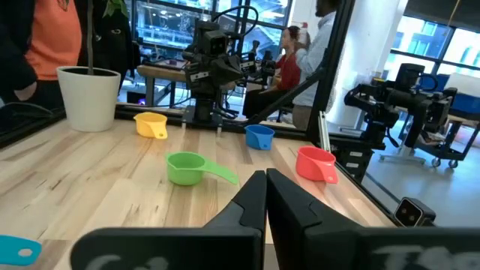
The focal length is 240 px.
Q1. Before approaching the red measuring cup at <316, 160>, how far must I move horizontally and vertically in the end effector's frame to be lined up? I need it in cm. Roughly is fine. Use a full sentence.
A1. To line the gripper up with the red measuring cup at <316, 160> in its own frame, it should move 15 cm to the right and 17 cm down.

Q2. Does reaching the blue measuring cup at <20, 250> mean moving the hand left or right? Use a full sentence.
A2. With the gripper as reference, the blue measuring cup at <20, 250> sits to the left.

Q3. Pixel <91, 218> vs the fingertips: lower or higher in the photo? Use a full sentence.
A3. In the photo, pixel <91, 218> appears lower than the fingertips.

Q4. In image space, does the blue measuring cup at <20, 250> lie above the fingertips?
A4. No.

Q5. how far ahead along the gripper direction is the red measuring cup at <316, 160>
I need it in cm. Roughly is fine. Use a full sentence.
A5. The approach depth from the fingertips to the red measuring cup at <316, 160> is about 38 cm.

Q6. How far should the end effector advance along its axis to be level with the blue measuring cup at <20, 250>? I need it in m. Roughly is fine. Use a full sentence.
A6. Counting only the direction the gripper points, the blue measuring cup at <20, 250> is ahead of the jaw tips by 0.09 m.

